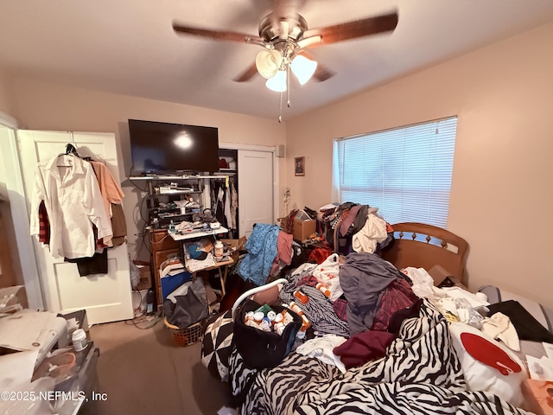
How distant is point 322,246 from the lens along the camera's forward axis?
2678 millimetres

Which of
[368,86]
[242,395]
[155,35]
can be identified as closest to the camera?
[242,395]

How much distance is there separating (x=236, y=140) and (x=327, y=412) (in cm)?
325

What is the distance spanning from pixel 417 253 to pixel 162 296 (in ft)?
8.94

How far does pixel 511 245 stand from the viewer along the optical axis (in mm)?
1636

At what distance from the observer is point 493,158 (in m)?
1.69

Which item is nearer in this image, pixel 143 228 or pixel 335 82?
pixel 335 82

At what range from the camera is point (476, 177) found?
1.79 m

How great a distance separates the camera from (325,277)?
5.91 feet

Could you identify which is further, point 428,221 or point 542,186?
point 428,221

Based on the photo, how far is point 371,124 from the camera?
2.52m

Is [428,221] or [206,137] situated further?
[206,137]

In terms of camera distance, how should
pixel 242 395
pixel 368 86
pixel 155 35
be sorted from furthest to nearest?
pixel 368 86 → pixel 155 35 → pixel 242 395

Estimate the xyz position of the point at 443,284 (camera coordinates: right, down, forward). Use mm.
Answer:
(1422, 658, 1810)

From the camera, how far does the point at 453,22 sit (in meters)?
1.37

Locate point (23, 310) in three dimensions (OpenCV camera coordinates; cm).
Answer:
(-140, 57, 117)

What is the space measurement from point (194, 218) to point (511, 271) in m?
3.09

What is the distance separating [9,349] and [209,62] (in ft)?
6.89

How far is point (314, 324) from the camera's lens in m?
1.44

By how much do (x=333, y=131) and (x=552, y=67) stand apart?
1.87 meters

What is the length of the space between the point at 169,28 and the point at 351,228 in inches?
88.4

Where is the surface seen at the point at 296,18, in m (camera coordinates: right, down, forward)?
(0.11, -1.05, 1.18)

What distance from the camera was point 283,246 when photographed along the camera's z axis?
8.05ft
